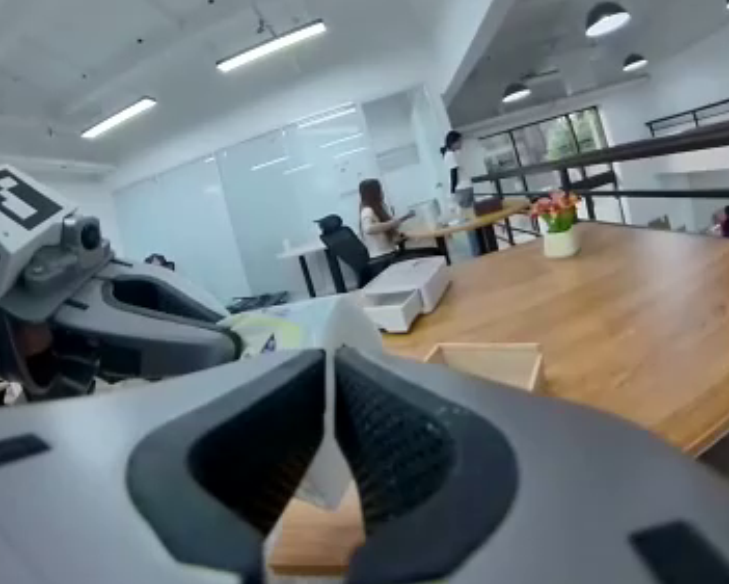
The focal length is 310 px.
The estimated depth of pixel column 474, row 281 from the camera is 97 cm.
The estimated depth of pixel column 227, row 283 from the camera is 432 cm.
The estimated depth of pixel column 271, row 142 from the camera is 369 cm.
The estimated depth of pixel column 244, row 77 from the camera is 337 cm.
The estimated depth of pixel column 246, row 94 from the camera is 346 cm.
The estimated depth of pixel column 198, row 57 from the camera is 293 cm.
